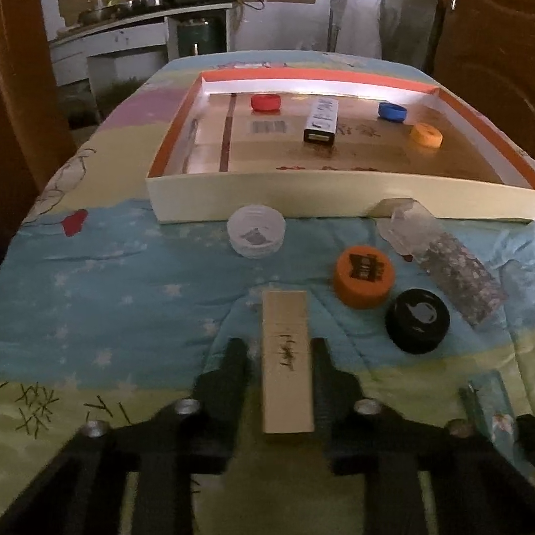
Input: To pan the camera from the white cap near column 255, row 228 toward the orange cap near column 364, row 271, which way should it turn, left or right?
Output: right
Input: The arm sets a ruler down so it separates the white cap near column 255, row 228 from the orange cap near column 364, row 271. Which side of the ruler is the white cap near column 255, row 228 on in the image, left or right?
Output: left
